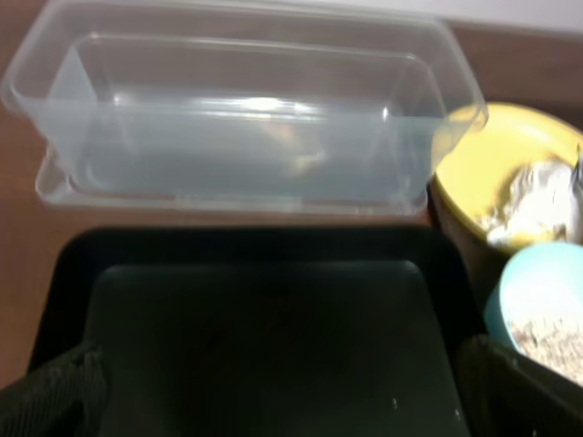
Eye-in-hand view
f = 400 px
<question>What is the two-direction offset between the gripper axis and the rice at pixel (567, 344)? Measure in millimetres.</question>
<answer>right: 199 millimetres; down: 124 millimetres</answer>
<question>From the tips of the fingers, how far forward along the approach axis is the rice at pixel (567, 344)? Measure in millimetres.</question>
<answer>134 millimetres</answer>
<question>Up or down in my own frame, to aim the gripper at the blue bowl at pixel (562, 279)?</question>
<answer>down</answer>
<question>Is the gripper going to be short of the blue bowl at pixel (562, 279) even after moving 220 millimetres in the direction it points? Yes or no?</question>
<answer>no</answer>
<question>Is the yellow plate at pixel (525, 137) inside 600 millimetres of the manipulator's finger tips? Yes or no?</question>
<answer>yes</answer>
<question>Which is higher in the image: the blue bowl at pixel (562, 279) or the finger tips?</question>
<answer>the blue bowl at pixel (562, 279)</answer>
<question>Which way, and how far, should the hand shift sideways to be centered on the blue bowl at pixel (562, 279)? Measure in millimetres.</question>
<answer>right: 206 millimetres</answer>
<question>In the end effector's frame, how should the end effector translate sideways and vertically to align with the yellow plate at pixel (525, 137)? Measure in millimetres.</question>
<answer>right: 251 millimetres; down: 30 millimetres</answer>
